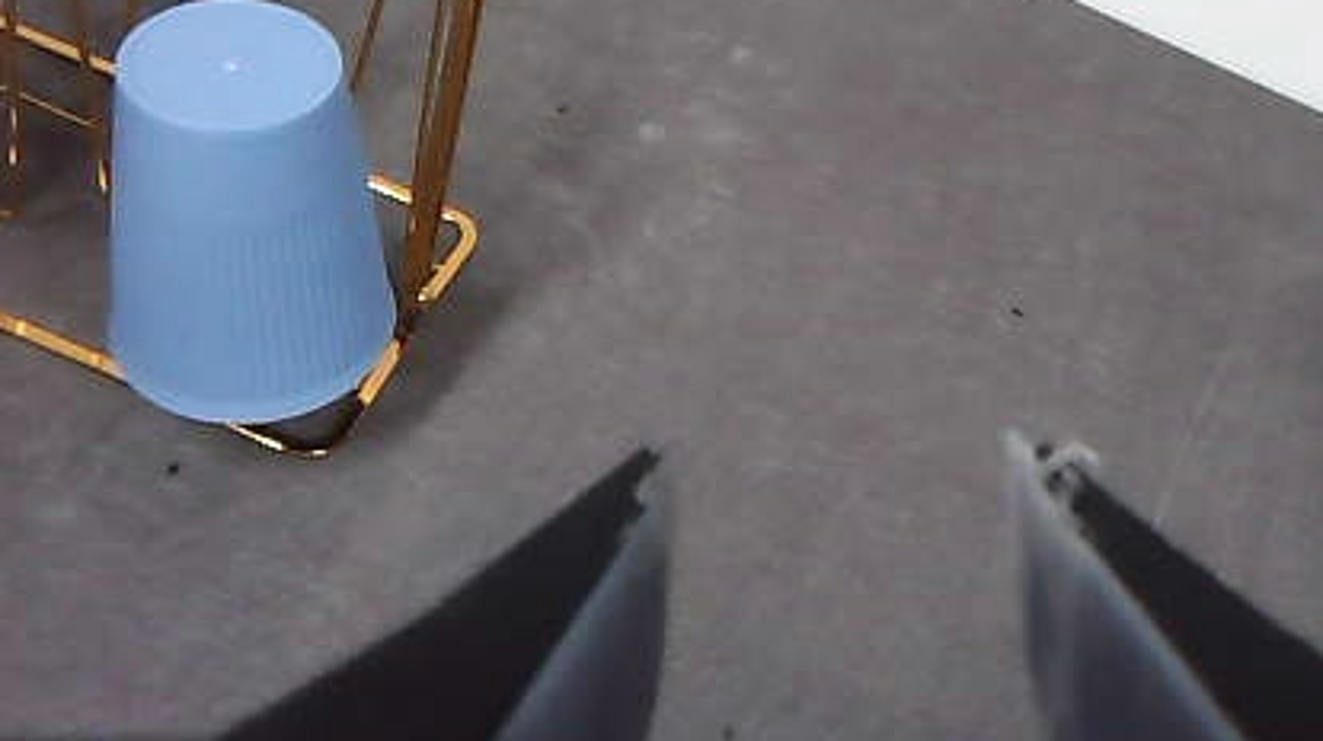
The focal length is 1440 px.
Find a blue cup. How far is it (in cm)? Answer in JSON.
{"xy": [250, 276], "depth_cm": 39.9}
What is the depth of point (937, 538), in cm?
54.5
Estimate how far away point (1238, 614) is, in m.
0.10
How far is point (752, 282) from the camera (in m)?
0.60
